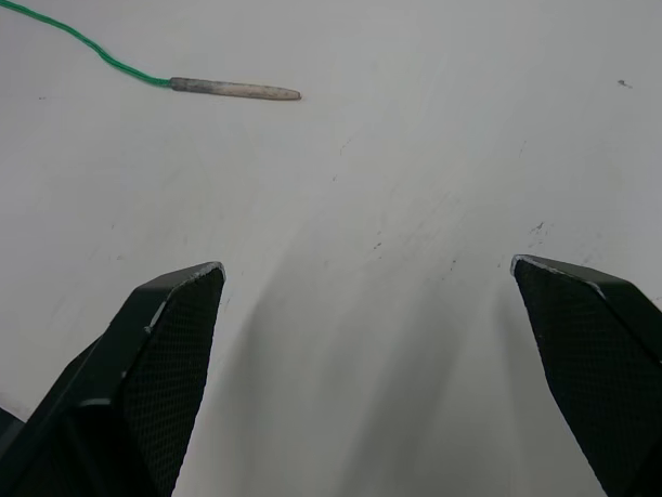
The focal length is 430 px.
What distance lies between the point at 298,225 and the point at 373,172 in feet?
0.110

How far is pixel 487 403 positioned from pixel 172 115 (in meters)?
0.157

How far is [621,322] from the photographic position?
66mm

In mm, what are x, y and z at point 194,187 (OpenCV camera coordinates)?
(-50, -22, 155)

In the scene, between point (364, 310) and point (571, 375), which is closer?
point (571, 375)

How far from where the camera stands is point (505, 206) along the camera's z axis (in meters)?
0.141

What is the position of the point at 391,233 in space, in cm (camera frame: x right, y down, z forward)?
(2.0, -0.5, 14.0)

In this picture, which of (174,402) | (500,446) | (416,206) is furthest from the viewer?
(416,206)

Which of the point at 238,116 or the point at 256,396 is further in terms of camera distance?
the point at 238,116

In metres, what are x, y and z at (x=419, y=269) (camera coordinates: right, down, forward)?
(0.028, 0.006, 0.133)

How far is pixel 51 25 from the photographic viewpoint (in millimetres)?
214

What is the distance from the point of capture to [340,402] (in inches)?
4.57

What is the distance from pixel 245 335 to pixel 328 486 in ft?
0.154

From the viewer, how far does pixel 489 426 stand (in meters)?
0.109

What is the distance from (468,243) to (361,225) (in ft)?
0.115

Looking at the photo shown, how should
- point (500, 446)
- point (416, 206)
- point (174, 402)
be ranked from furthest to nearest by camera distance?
point (416, 206)
point (500, 446)
point (174, 402)

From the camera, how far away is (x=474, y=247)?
0.135 meters

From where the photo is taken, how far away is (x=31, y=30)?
21.4 centimetres

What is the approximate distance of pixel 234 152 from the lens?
0.162m

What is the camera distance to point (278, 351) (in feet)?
0.406

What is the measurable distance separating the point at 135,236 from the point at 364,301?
0.272 ft

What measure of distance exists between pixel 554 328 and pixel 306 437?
6.8 centimetres

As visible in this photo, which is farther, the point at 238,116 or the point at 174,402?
the point at 238,116
